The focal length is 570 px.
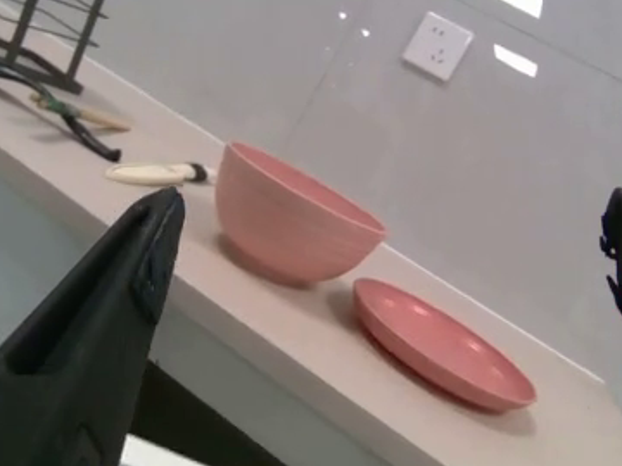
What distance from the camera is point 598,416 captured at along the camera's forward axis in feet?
1.872

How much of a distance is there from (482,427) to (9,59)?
603 mm

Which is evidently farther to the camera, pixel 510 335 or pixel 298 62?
pixel 298 62

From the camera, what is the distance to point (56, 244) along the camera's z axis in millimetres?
380

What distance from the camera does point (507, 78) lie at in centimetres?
81.2

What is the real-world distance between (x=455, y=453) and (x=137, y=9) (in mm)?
1050

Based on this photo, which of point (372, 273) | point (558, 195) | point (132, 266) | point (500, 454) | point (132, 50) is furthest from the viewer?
point (132, 50)

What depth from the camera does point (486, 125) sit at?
2.721 ft

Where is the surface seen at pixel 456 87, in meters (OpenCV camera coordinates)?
(0.223, -0.223, 0.845)

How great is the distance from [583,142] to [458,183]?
18.8cm

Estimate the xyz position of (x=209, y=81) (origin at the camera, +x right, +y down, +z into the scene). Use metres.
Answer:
(-0.182, -0.273, 1.037)

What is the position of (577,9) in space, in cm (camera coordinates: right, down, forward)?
(37.9, -31.9, 76.5)

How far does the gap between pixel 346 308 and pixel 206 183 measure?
0.716 ft

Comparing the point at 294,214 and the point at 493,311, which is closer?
the point at 294,214

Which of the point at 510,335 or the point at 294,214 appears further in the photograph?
the point at 510,335

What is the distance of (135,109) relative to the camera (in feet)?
2.662

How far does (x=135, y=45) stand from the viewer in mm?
1102

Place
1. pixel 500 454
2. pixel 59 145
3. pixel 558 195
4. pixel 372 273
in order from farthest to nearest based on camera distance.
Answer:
1. pixel 558 195
2. pixel 372 273
3. pixel 59 145
4. pixel 500 454

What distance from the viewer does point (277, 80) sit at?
0.977 metres

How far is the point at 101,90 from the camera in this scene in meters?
0.789

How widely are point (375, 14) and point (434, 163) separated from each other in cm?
25.9

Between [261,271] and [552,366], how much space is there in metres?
0.459

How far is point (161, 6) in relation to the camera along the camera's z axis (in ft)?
3.514
